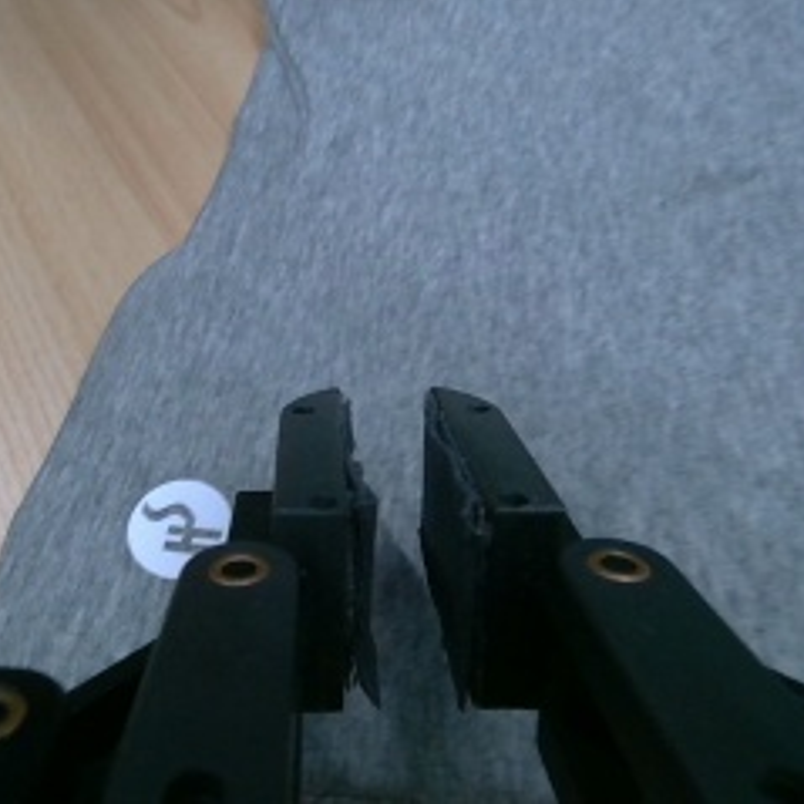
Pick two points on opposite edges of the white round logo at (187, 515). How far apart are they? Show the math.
Real span ≈ 1.4 cm
Edges: (136, 555), (219, 491)
Apparent span = sqrt((219 - 136)^2 + (555 - 491)^2) = 105 px
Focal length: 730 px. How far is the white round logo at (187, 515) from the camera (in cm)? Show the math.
Depth = focal length * real span / apparent span = 730 * 1.4 / 105 = 9.7 cm
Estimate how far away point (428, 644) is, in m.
0.09
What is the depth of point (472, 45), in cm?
18.4
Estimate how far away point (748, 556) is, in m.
0.10
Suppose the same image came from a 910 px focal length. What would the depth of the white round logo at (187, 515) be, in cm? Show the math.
Depth = focal length * real span / apparent span = 910 * 1.4 / 105 = 12.1 cm
